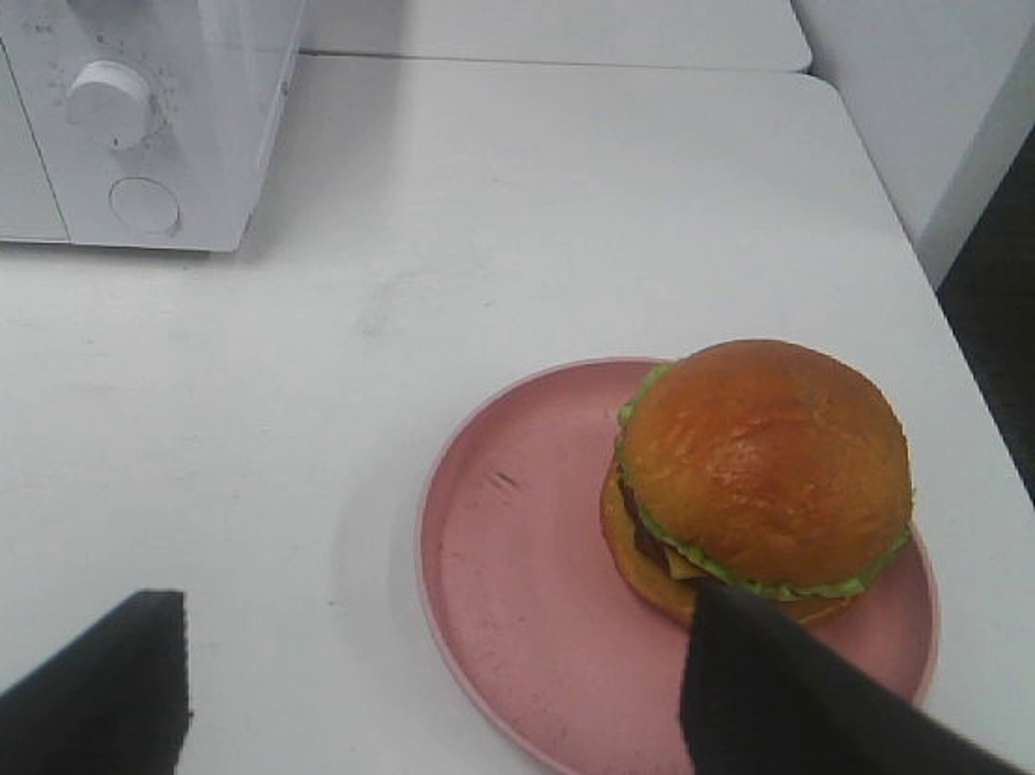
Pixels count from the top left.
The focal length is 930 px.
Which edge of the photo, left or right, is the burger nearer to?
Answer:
Right
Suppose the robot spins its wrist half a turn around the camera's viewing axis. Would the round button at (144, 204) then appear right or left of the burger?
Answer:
Right
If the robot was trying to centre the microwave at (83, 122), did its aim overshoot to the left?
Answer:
No
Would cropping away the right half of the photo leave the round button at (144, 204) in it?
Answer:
Yes
